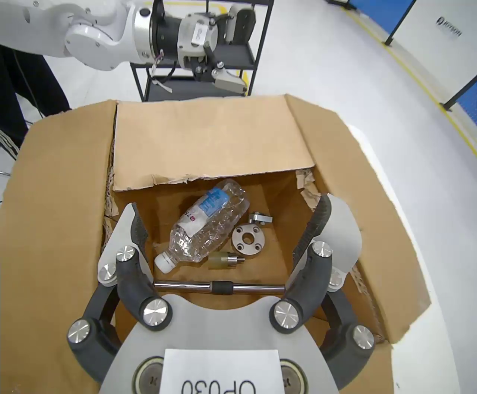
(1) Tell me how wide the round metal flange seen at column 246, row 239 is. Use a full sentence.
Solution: The width across the round metal flange seen at column 246, row 239 works out to 5.9 cm.
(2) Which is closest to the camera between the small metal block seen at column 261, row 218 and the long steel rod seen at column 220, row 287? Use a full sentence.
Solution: In the comparison between the small metal block seen at column 261, row 218 and the long steel rod seen at column 220, row 287, the closer to the camera is the long steel rod.
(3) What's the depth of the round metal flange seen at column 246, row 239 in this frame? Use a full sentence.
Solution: In camera coordinates, the round metal flange seen at column 246, row 239 has a depth of 31.8 cm.
